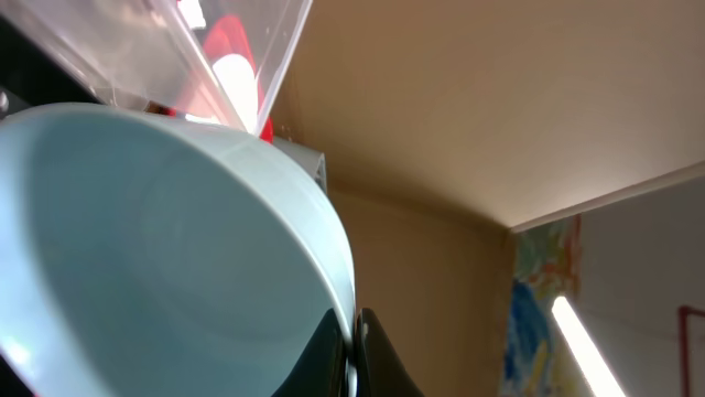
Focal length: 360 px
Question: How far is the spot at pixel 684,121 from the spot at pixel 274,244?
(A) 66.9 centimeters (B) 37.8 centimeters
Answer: A

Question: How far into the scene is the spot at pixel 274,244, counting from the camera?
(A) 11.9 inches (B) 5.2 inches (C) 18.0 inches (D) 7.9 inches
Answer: B

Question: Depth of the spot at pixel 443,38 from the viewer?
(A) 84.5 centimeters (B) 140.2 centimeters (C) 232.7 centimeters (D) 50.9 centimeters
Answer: D

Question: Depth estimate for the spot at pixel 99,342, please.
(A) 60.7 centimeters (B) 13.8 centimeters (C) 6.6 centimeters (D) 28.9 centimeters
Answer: B

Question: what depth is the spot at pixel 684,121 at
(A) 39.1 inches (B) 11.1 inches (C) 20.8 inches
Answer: C

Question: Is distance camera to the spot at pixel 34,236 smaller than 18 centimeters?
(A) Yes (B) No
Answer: A

